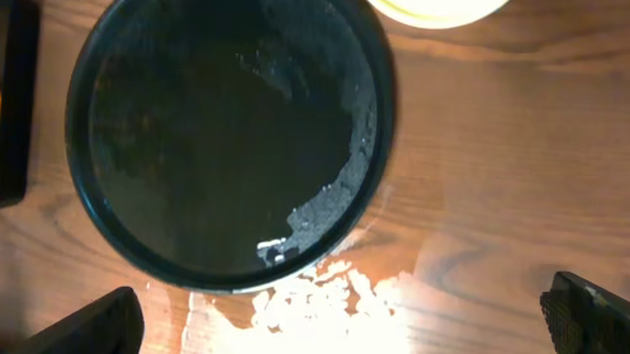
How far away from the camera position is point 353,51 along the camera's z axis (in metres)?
0.411

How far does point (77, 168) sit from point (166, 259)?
14.5 centimetres

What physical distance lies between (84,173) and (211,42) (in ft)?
0.670

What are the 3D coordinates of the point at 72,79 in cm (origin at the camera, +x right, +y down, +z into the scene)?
(-27.2, -11.0, 46.8)

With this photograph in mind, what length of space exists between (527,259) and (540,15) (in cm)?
23.3

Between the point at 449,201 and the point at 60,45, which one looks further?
the point at 60,45

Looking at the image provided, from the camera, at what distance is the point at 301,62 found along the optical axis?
42.4 centimetres

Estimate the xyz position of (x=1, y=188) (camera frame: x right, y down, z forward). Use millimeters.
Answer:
(-351, 13, 474)

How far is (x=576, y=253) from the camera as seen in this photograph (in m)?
0.370

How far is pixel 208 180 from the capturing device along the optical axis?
44.4cm

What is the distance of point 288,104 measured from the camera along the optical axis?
1.398ft

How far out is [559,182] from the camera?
14.72 inches

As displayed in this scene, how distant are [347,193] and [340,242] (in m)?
0.049

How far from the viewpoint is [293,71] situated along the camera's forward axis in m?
0.426

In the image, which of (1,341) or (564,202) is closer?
(564,202)

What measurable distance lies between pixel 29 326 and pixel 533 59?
0.625 metres

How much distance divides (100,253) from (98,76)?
0.200 m

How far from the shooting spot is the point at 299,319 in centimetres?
42.7

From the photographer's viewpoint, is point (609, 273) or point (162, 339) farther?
point (162, 339)

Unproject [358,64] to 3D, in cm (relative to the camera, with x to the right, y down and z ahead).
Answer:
(4.4, -11.4, 41.0)

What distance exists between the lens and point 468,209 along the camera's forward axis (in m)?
0.391
